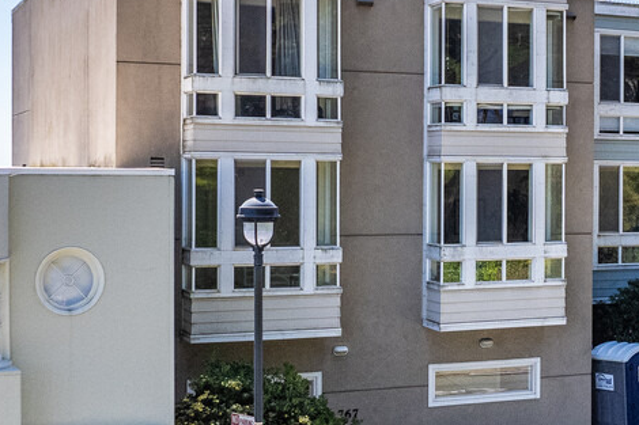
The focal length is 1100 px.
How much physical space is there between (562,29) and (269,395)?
896cm

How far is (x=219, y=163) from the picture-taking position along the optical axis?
1832cm

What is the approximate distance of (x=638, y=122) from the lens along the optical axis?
23716 millimetres

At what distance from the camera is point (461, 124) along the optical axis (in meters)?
19.7

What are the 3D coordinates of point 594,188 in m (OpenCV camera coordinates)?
(5.79, -0.51, 22.78)

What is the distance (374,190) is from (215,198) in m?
3.01

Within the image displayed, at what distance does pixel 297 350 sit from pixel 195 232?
2790mm

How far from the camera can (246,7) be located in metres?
18.5

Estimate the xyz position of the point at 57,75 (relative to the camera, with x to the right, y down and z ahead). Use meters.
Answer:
(-5.26, -2.78, 22.86)

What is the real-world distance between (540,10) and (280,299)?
7102 mm

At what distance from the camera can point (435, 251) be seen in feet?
64.6

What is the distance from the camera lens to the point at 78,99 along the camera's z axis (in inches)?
831

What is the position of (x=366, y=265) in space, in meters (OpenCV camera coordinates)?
(0.85, 0.95, 19.73)

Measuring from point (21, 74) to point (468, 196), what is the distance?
42.1ft

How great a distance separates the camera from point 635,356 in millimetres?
20964

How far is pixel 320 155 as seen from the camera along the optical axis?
18836 millimetres

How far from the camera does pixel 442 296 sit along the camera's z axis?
64.3 feet

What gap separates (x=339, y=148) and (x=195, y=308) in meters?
3.63
